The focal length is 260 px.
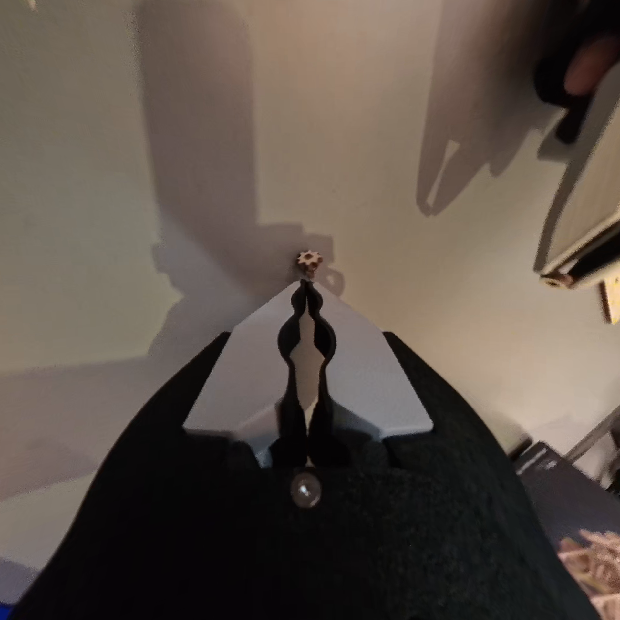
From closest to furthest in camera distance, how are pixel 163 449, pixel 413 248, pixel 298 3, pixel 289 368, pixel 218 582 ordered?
pixel 218 582 → pixel 163 449 → pixel 289 368 → pixel 298 3 → pixel 413 248

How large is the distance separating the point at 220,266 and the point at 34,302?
89 mm

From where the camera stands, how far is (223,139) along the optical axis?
12.9 centimetres

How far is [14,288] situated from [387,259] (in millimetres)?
197

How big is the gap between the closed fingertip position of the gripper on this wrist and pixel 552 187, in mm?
190

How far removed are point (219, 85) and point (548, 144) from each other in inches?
6.07

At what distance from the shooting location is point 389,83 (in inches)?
5.54

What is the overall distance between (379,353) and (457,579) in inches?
2.13

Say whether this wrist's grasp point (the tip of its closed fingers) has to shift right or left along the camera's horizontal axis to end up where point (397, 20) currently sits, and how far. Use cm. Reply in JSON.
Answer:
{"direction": "right", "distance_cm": 4.5}

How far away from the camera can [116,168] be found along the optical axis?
0.121 m

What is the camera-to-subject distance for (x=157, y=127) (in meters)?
0.121

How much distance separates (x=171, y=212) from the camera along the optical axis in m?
0.132

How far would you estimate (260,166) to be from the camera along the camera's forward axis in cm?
13.6

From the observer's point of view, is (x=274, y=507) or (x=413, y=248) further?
(x=413, y=248)

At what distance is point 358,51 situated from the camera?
0.436 ft

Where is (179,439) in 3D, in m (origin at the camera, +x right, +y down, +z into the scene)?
(-0.031, 0.031, 0.062)

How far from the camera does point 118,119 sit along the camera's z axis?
0.384 feet

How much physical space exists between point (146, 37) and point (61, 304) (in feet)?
0.420

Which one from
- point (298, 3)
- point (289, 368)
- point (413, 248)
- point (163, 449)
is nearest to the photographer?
point (163, 449)

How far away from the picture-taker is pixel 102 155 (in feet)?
0.390

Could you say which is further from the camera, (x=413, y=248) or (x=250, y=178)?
(x=413, y=248)

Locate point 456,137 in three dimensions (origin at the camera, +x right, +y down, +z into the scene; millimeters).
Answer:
(89, -105, 158)

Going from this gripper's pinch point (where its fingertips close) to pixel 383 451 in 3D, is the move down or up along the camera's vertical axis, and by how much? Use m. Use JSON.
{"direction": "down", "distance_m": 0.047}

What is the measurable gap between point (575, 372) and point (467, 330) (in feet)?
0.475

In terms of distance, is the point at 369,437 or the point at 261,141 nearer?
the point at 369,437

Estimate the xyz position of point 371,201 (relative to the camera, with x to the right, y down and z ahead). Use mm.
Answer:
(37, -65, 156)

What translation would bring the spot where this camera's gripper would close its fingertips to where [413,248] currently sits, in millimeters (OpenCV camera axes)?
(69, -25, 19)
